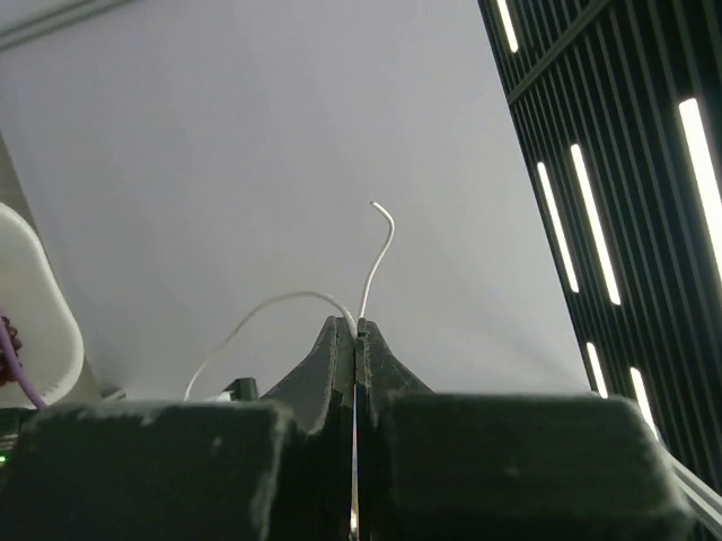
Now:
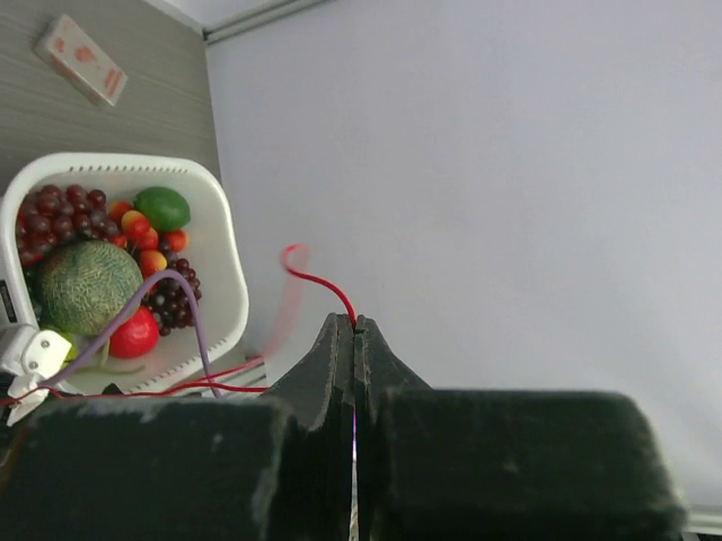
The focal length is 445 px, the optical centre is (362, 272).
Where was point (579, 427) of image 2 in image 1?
on the gripper
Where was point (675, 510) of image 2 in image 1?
on the gripper
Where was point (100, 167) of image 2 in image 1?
out of view
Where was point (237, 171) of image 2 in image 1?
[44, 201]
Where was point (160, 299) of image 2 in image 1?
out of view
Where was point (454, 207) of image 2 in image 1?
[284, 207]
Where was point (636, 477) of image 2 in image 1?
on the gripper
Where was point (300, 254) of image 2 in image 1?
[136, 278]
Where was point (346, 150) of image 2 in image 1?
[166, 164]
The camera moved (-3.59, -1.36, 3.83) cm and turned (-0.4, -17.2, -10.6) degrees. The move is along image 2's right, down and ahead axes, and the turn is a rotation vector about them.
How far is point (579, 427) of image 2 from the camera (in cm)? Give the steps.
Same point in image 1: it moves with the camera, so can't triangulate
Depth ≈ 3.3 cm
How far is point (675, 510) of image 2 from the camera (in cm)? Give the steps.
Same point in image 1: it moves with the camera, so can't triangulate
Depth ≈ 2.9 cm
